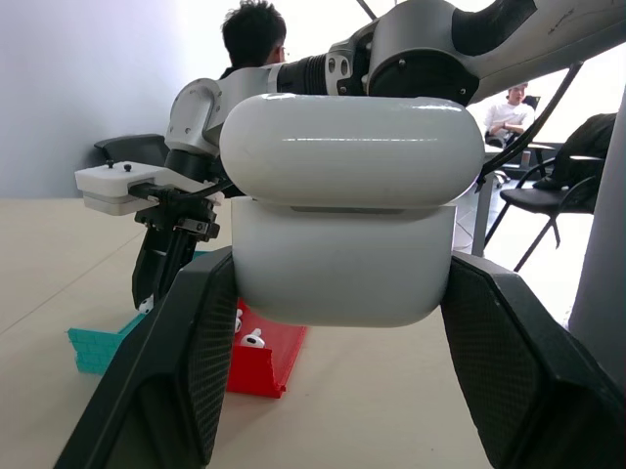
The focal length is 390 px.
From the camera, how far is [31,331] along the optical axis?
0.346m

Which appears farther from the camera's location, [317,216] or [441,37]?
[441,37]

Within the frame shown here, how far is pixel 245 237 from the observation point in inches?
3.44

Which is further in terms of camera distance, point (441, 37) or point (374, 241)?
point (441, 37)

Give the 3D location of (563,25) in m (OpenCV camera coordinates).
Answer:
(0.143, -0.120, 0.217)

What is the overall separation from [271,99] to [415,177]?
0.033 m

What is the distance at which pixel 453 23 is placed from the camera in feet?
0.811

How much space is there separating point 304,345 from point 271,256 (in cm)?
24.6

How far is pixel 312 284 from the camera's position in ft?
0.281

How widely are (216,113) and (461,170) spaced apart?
0.265 metres

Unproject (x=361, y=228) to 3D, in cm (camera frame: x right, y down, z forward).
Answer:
(1.1, -0.2, 8.3)

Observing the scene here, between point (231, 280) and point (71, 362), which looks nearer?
point (231, 280)

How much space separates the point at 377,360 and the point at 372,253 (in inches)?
9.44

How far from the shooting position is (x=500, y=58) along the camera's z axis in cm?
24.0

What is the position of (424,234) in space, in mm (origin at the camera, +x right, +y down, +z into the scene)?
(24, 0, 83)

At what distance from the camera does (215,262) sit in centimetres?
8.6

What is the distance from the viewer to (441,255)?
0.085m

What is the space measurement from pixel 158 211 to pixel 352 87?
0.166 meters

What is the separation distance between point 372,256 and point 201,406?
44mm

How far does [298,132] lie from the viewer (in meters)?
0.075

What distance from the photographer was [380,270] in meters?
0.084
